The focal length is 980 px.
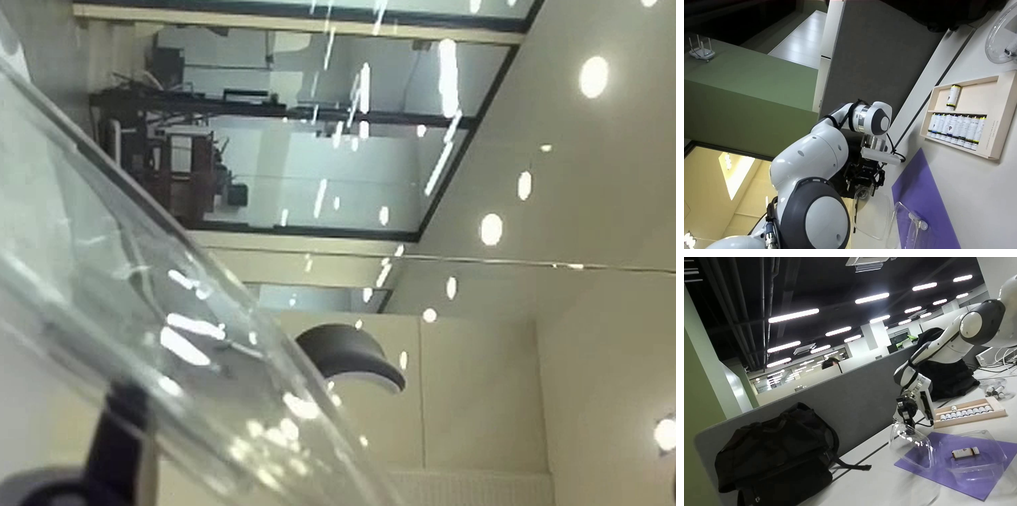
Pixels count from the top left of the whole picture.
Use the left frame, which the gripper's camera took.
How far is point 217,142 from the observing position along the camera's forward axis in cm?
631.8

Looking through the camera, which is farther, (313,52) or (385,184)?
(385,184)

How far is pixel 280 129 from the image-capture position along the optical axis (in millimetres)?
6243

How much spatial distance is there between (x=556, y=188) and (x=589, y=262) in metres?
0.574

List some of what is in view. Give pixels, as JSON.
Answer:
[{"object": "lid", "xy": [79, 263]}]

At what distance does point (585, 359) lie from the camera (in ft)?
15.173

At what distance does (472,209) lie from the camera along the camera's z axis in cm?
630.1

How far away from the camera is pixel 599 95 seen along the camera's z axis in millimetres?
4691

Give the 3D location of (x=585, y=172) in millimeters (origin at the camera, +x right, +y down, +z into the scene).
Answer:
(1153, -378, 4775)

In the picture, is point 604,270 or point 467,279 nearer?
point 604,270

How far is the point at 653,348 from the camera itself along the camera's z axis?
4028 mm

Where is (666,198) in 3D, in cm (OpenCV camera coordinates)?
(128.7, -21.0, 403.2)

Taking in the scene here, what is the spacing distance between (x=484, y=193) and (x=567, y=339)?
148.4 centimetres

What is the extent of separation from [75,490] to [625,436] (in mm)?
4303

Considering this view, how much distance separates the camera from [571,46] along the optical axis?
5031mm

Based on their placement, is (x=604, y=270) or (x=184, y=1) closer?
(x=604, y=270)

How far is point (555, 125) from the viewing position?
16.844 ft

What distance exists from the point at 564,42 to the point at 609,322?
152.9 cm
